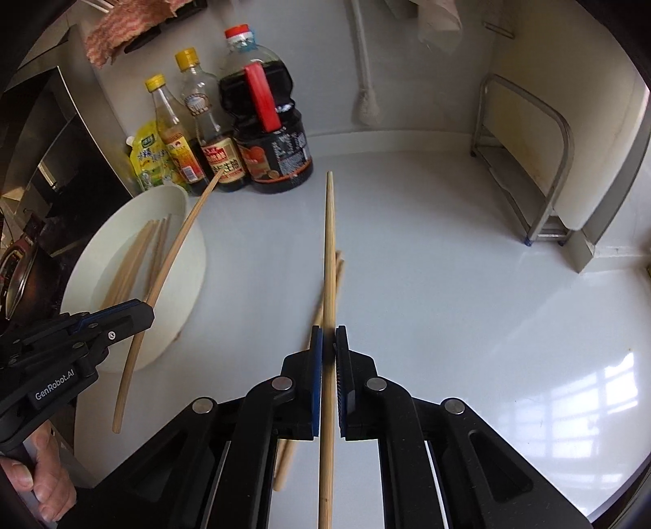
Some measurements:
Q: In this image, is the point at column 365, row 333 over 0.1 metres away from the camera?
A: Yes
Q: Does the point at column 523, row 395 lie farther from the camera than the point at column 376, row 377?
A: Yes
Q: How much more remote from the camera is the point at column 222, row 229 than the point at column 256, row 317?
A: Estimated 0.088 metres.
Q: Find the depth of the point at column 138, row 422.
A: It's roughly 0.193 metres from the lens.
Q: How much distance lies between the point at column 468, row 371 and the point at column 256, row 317, point to point?
A: I'd say 0.212 metres.
Q: Checking: how far is the point at column 468, row 371 from my camera right now?
A: The camera is 0.186 metres from the point at column 468, row 371.
Q: The point at column 365, row 333 and the point at column 138, row 422: distance?
A: Roughly 0.285 metres in a straight line.
